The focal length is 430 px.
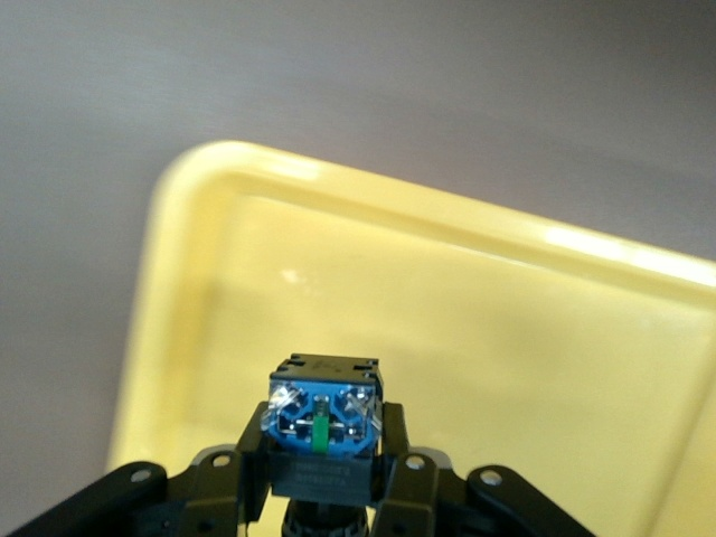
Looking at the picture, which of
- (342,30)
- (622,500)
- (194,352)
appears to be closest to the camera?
(342,30)

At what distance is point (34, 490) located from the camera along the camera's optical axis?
0.816 feet

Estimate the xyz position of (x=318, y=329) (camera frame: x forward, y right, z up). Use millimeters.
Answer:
(234, -23, -32)

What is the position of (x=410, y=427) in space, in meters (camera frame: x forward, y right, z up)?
(0.242, 0.028, -0.088)

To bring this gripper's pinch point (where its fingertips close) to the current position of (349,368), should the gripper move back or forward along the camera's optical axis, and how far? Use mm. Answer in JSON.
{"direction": "back", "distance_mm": 23}

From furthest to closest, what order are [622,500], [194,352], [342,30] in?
[622,500] > [194,352] > [342,30]

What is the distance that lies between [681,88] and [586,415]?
0.179 meters

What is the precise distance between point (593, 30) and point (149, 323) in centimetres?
25.8

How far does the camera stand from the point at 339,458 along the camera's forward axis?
124 millimetres

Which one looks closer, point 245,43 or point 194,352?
point 245,43

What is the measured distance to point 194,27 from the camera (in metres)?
0.209

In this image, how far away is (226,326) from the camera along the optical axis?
234 mm

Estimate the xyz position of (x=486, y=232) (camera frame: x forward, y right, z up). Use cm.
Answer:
(20.0, 5.8, 1.8)

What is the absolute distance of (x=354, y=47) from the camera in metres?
0.211

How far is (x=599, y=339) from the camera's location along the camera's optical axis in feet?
0.775

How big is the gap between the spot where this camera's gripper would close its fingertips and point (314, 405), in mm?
42

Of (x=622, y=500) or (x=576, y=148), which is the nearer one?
(x=576, y=148)

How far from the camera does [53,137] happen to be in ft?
0.711

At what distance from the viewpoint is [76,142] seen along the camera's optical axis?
0.713 ft

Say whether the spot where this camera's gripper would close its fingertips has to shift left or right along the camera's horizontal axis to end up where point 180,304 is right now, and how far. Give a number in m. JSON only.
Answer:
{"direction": "left", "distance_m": 0.079}

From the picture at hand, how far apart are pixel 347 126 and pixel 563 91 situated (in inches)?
4.32

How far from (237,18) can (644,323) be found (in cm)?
26.5

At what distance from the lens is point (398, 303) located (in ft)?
0.758

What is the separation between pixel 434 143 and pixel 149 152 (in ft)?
0.474

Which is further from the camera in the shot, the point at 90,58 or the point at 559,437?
the point at 559,437

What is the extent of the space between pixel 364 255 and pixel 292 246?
0.124 ft

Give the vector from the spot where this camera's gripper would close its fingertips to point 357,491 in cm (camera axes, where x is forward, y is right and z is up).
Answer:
(-4.0, 1.0, -0.4)
